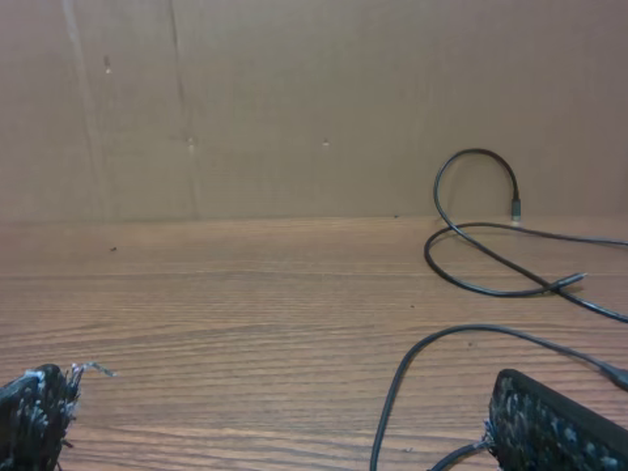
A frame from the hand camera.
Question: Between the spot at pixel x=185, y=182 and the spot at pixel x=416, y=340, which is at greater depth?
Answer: spot at pixel x=185, y=182

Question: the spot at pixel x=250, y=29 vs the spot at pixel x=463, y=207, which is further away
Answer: spot at pixel x=463, y=207

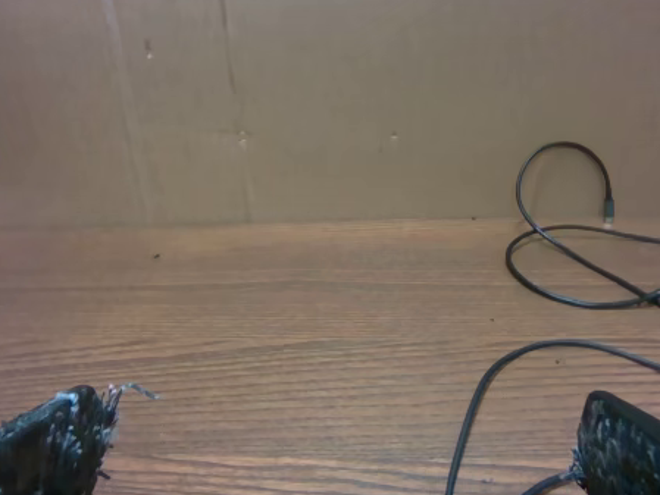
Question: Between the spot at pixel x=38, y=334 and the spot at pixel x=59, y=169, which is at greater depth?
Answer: spot at pixel x=59, y=169

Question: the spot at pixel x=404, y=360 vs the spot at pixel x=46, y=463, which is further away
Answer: spot at pixel x=404, y=360

